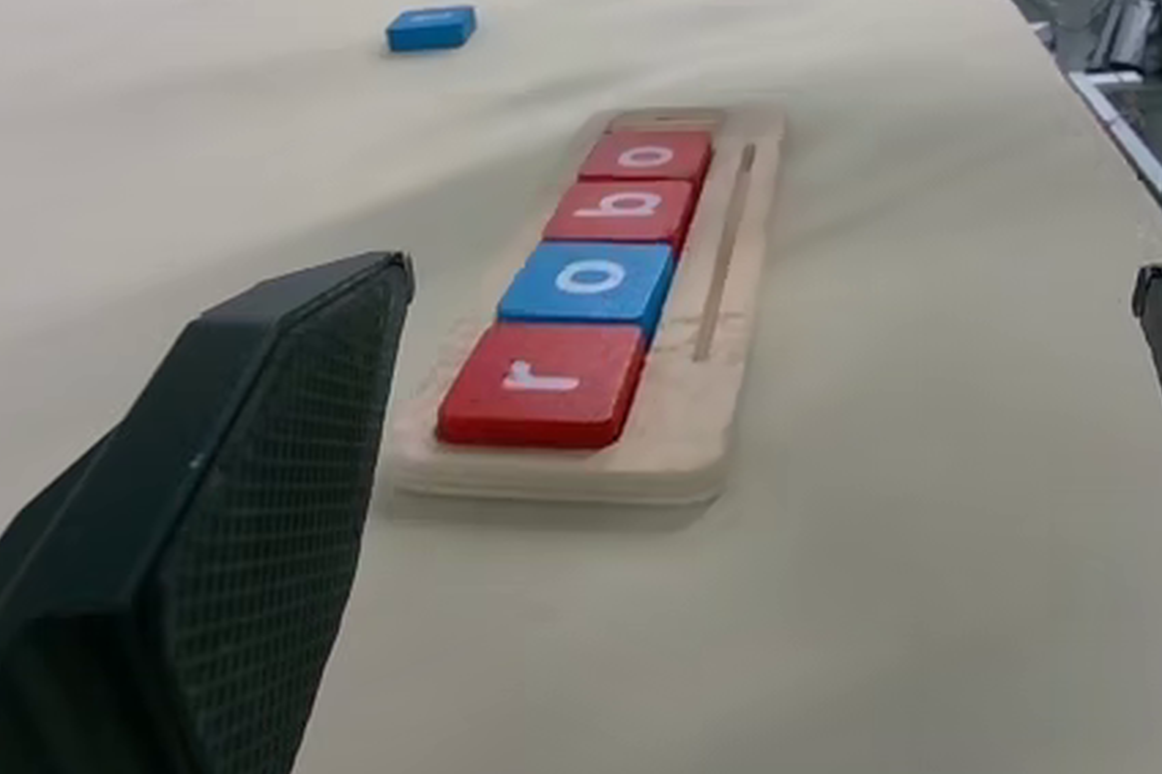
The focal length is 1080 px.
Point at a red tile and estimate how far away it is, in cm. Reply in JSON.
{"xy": [539, 387], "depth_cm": 18.3}
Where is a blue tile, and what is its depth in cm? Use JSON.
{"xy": [570, 280], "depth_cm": 21.8}
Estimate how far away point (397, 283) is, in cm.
10.1
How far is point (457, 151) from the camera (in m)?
0.318
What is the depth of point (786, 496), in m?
0.169
